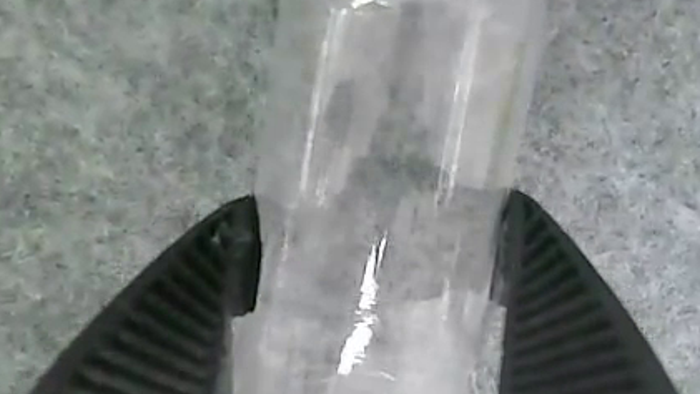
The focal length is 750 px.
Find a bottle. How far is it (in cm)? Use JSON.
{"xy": [404, 52], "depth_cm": 13.1}
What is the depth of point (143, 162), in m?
0.138
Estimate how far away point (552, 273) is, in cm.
10.9
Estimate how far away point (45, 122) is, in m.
0.133
